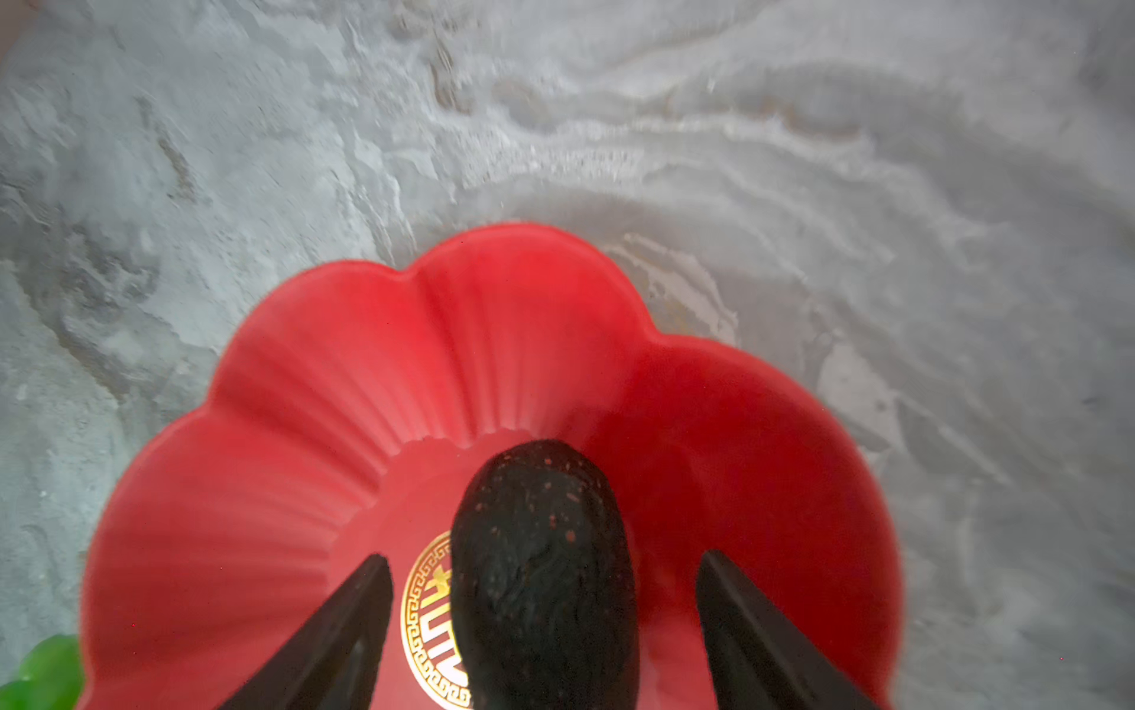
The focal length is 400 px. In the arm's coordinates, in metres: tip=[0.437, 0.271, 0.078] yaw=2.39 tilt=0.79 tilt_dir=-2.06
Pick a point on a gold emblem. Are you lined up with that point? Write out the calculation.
Gold emblem: pixel (427, 629)
Going straight down, the gripper lands at: (539, 570)
Gap right in the picture ~ -0.058 m
Gap up in the picture ~ -0.033 m
Picture right, in the arm's axes = (cos(yaw), sin(yaw)) = (cos(2.39), sin(2.39)) = (-0.731, 0.683)
Picture up, in the arm's axes = (-sin(yaw), cos(yaw)) = (-0.683, -0.731)
Move = gap right * picture right + gap up * picture up = -0.058 * (-0.731, 0.683) + (-0.033) * (-0.683, -0.731) = (0.065, -0.015) m
Goal = tip + move = (0.437, 0.271) + (0.065, -0.015) = (0.502, 0.256) m
Distance to move = sqrt(0.065**2 + (-0.015)**2) = 0.067 m
Lined up (within 0.02 m)? 0.067 >= 0.02, so no
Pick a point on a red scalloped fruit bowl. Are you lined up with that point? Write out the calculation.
Red scalloped fruit bowl: pixel (384, 376)
Going straight down, the gripper lands at: (539, 570)
Gap right in the picture ~ -0.072 m
Gap up in the picture ~ 0.058 m
Picture right, in the arm's axes = (cos(yaw), sin(yaw)) = (cos(2.39), sin(2.39)) = (-0.731, 0.683)
Picture up, in the arm's axes = (-sin(yaw), cos(yaw)) = (-0.683, -0.731)
Move = gap right * picture right + gap up * picture up = -0.072 * (-0.731, 0.683) + 0.058 * (-0.683, -0.731) = (0.013, -0.092) m
Goal = tip + move = (0.437, 0.271) + (0.013, -0.092) = (0.450, 0.179) m
Distance to move = sqrt(0.013**2 + (-0.092)**2) = 0.093 m
Lined up (within 0.02 m)? 0.093 >= 0.02, so no
